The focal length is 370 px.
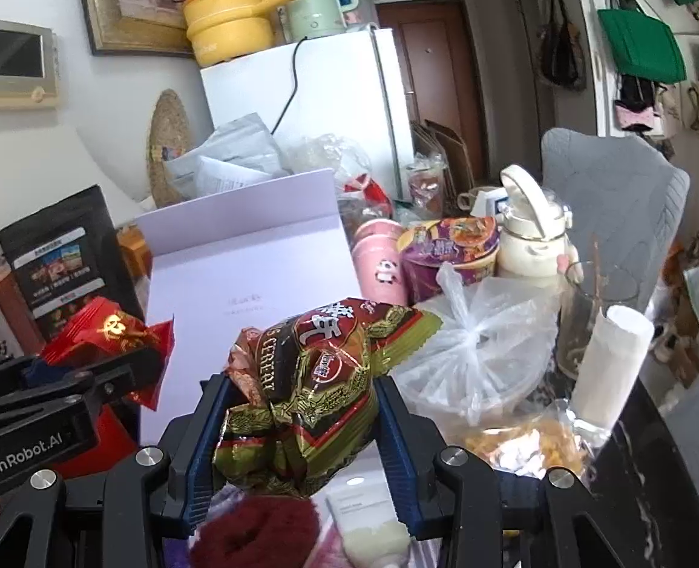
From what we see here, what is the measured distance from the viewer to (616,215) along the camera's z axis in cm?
50.9

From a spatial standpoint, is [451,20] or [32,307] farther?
[451,20]

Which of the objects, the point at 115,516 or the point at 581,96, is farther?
the point at 581,96

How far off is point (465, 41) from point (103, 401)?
13.135 ft

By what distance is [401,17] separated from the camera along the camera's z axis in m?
3.000

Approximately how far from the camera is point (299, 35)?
0.805 m

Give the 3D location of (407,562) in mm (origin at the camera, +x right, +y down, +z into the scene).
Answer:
(47, 190, 204)

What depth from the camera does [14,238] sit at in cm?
25.1

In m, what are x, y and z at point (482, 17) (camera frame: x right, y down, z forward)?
(1.311, -2.423, 2.642)

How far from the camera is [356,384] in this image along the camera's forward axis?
103mm

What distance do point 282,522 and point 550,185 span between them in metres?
0.795

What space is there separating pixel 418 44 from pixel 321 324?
3893 mm

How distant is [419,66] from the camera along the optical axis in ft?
10.582

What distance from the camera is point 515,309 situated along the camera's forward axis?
28.7 centimetres

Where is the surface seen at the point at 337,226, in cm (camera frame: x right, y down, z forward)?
(-1.3, -6.2, 39.9)

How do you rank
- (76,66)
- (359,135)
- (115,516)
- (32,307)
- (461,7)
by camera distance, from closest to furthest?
(115,516)
(32,307)
(76,66)
(359,135)
(461,7)

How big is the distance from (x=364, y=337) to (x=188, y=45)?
1.082 meters

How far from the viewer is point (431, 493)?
0.070 m

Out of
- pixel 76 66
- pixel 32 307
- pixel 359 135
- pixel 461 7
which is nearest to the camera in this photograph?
pixel 32 307

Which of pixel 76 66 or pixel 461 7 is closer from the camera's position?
pixel 76 66

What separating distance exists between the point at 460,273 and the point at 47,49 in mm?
713

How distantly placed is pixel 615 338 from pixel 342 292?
246mm

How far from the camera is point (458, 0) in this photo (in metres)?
2.773
